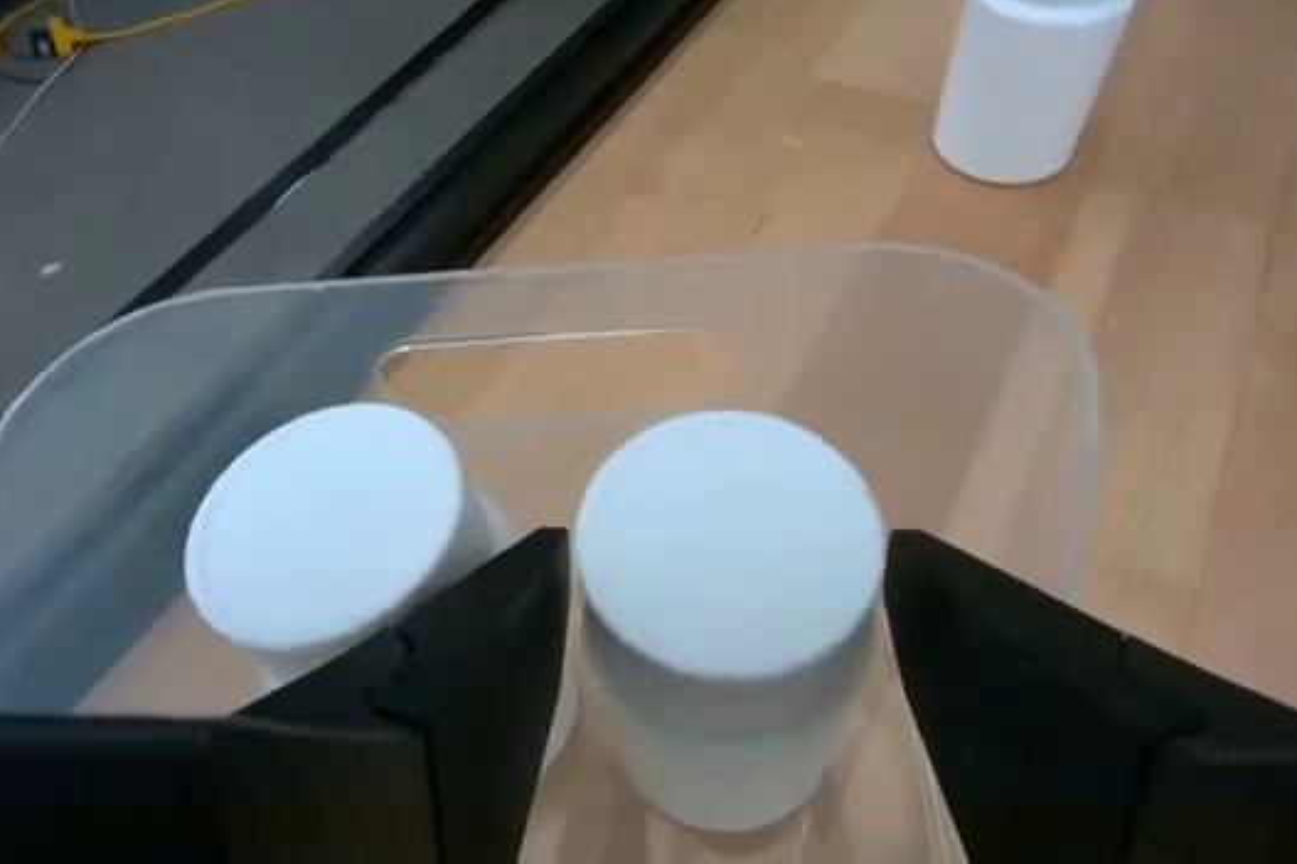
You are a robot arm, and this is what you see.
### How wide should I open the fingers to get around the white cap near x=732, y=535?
0.036 m.

